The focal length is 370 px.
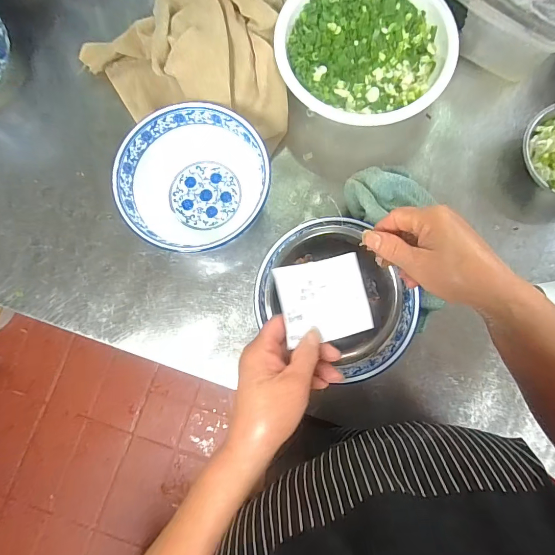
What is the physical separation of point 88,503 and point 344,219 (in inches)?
50.87

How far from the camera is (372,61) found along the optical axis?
48.6 cm

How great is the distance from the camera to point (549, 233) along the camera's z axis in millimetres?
454

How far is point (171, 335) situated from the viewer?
475mm

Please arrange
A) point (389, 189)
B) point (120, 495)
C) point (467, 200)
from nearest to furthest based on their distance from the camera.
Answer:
point (389, 189), point (467, 200), point (120, 495)

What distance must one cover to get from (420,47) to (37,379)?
1.385 meters

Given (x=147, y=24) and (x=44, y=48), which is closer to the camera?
(x=147, y=24)

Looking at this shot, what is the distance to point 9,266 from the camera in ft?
1.670

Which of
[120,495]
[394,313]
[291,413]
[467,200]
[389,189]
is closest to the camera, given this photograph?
[291,413]

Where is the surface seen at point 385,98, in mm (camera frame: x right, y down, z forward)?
(141, -233, 471)

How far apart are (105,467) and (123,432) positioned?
4.90 inches

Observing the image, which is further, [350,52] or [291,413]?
[350,52]

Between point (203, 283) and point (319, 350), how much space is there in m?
0.220

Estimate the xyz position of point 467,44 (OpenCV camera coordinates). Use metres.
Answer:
(0.257, -0.315, 0.480)

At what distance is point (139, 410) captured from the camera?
1.227 m

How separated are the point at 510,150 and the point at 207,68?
1.328ft

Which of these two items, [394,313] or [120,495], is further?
[120,495]

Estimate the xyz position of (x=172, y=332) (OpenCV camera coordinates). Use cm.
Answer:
(-12.8, 6.8, 47.7)

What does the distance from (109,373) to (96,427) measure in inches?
6.70

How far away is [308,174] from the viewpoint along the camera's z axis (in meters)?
0.492

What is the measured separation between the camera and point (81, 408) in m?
1.250

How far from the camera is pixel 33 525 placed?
3.939 ft

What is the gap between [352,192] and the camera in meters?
0.429
